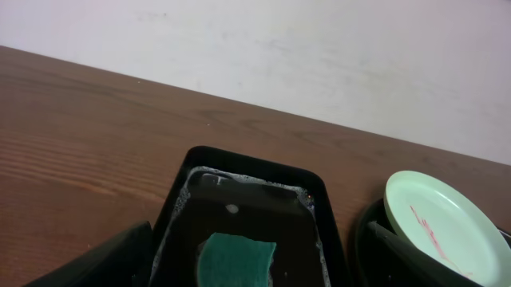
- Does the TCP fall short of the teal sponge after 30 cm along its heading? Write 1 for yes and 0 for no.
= 0
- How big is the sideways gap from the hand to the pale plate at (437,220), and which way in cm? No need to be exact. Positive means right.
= 27
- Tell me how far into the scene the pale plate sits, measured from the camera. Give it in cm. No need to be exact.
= 38
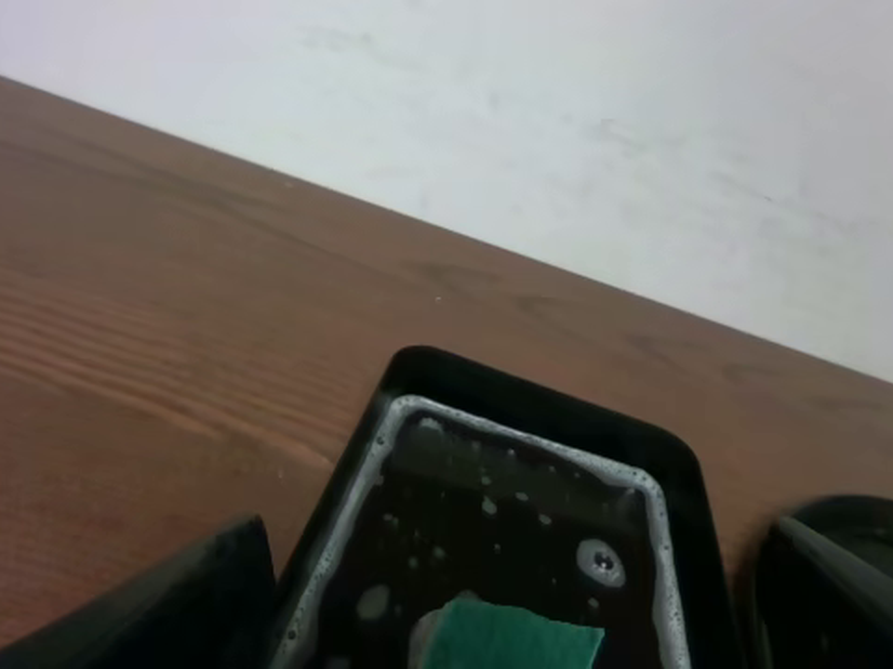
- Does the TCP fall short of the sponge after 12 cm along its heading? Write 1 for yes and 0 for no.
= 0
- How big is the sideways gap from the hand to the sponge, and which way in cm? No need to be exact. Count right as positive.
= -1
